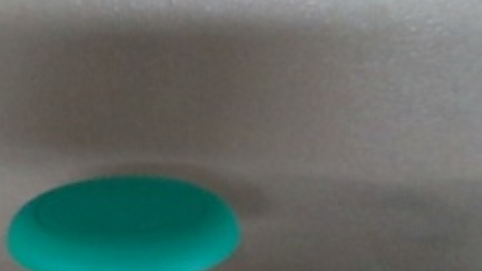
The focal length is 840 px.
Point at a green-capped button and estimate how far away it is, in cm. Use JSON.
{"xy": [123, 244], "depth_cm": 13.5}
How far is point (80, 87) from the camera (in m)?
0.182
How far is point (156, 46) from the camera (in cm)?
17.9
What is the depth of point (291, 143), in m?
0.182
